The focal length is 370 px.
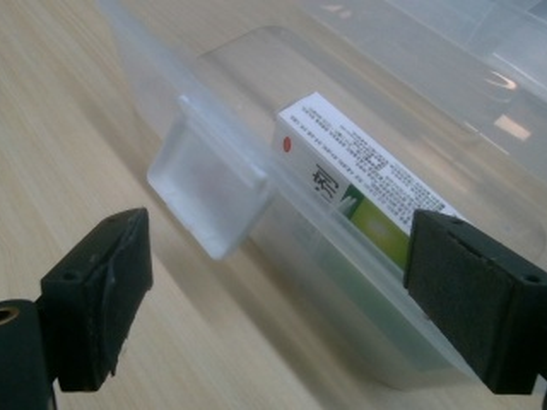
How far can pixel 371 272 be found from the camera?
15.2 cm

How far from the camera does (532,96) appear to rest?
352mm

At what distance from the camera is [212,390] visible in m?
0.207

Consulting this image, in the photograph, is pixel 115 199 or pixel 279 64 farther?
pixel 279 64

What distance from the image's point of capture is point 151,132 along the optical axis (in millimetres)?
291

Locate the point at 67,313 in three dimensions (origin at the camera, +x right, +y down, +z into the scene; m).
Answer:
(-0.037, 0.019, 0.063)

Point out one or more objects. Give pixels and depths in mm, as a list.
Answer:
- bin (429, 103): 337 mm

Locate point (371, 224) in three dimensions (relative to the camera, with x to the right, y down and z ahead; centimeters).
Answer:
(4.4, 0.9, 17.3)

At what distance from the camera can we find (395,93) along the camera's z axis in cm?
33.9

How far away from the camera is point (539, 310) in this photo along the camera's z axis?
70 mm

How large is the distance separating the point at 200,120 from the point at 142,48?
6.4 centimetres

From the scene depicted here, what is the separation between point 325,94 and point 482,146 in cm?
13.5

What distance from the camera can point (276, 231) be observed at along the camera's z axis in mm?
224

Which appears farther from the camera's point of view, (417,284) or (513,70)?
(513,70)

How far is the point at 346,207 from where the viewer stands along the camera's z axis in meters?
0.175

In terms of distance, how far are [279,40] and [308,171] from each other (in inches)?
8.75

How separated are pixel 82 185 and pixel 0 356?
9.26 inches

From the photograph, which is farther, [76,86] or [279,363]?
[76,86]
